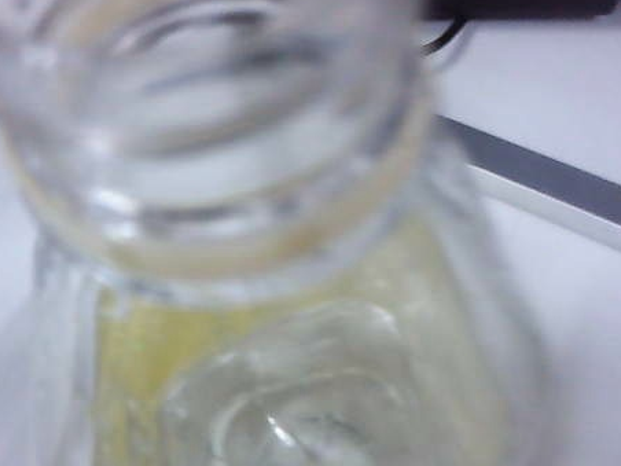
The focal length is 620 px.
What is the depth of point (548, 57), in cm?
25.5
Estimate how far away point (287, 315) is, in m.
0.207
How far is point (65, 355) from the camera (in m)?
0.208
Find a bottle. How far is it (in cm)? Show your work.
Location: (250, 318)
Edge pixels: (33, 303), (480, 202)
Apparent size = sqrt((480 - 33)^2 + (303 - 202)^2) = 458 px
Actual size ≈ 16.4 cm
Distance = focal length * actual size / apparent size = 620 * 16.4 / 458 = 22.2 cm
